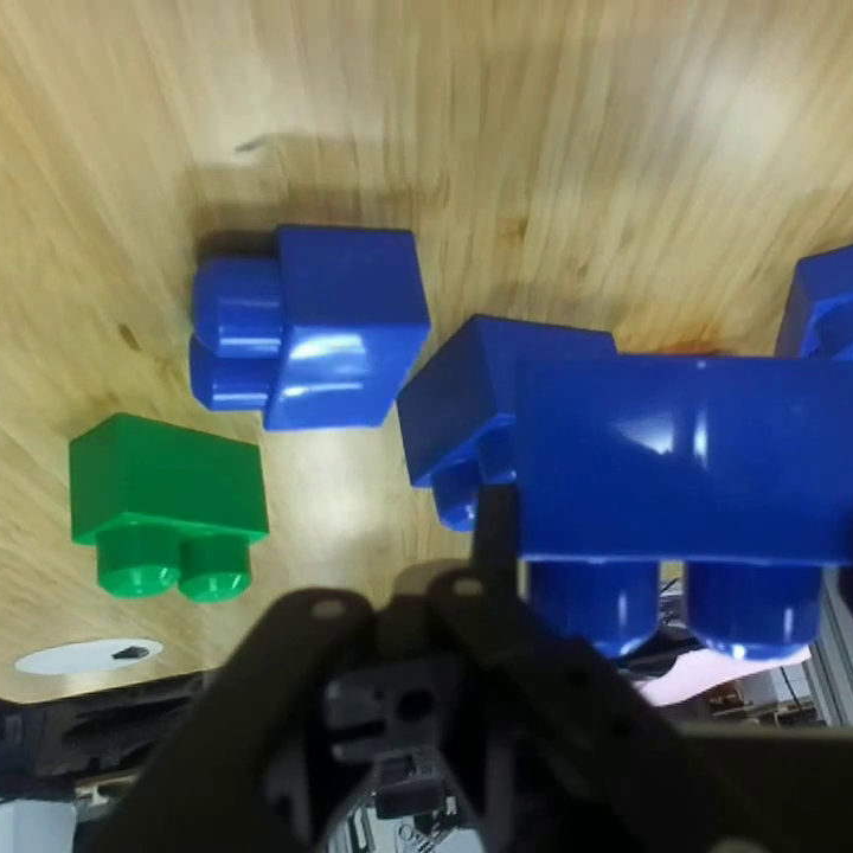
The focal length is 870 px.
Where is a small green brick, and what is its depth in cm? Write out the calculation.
Pixel: (170, 495)
Opposite edges: (163, 592), (173, 426)
Size in pixels = √((173 - 163)² + (592 - 426)²) = 166 px
True size ≈ 5.8 cm
Depth = focal length × true size / size in pixels = 870 × 5.8 / 166 = 30.4 cm
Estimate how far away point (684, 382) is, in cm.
14.8
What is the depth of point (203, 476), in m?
0.313
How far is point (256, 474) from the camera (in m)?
0.337
